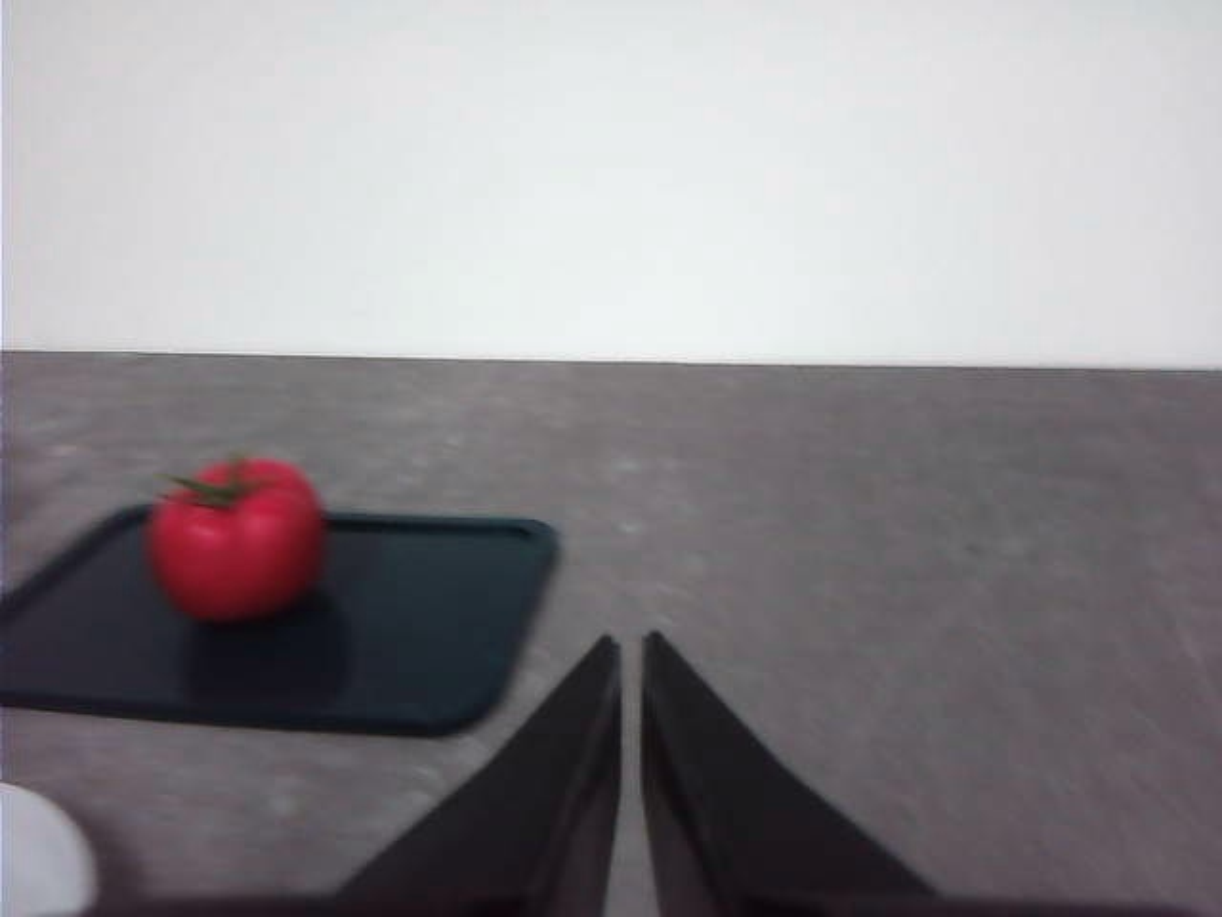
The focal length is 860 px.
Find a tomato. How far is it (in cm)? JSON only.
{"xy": [235, 535], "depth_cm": 38.5}
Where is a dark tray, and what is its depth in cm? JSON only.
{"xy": [409, 631], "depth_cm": 40.7}
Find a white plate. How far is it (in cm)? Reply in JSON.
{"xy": [48, 874], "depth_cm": 28.7}
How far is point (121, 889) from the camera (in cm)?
29.1
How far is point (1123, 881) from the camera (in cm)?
28.4
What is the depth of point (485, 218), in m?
0.709
